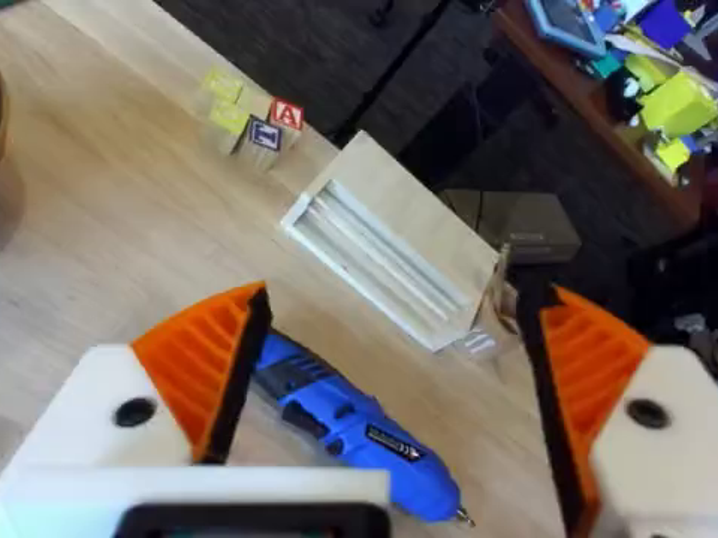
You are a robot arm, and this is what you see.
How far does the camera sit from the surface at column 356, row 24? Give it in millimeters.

About 2262 millimeters.

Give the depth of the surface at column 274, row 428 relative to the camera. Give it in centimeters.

About 40.0 centimeters.

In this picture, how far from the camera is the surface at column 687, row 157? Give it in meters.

About 1.252 meters.

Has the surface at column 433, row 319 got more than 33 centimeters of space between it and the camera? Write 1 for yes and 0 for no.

1

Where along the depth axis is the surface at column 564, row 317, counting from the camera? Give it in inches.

About 6.0 inches.

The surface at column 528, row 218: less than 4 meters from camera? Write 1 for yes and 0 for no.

1

